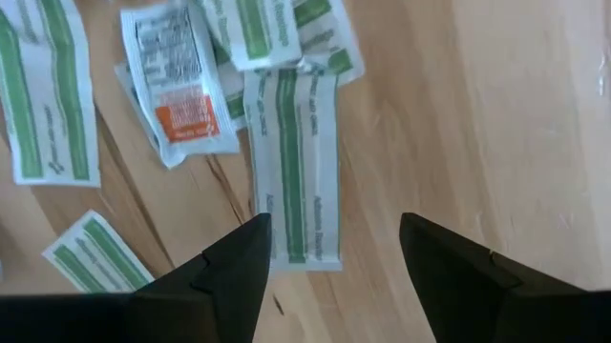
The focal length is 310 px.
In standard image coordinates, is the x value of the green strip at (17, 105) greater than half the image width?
no

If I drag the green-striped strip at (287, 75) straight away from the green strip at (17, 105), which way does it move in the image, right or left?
right

